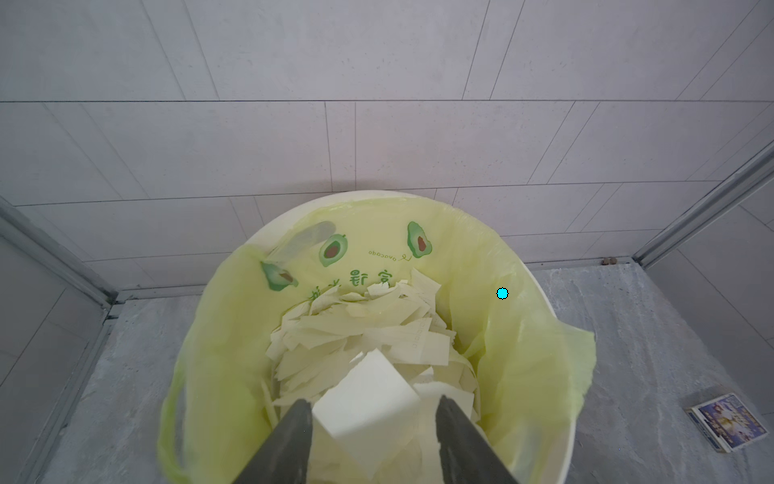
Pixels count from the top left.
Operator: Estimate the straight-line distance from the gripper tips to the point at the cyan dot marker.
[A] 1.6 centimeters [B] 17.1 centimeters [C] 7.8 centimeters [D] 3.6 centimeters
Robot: B
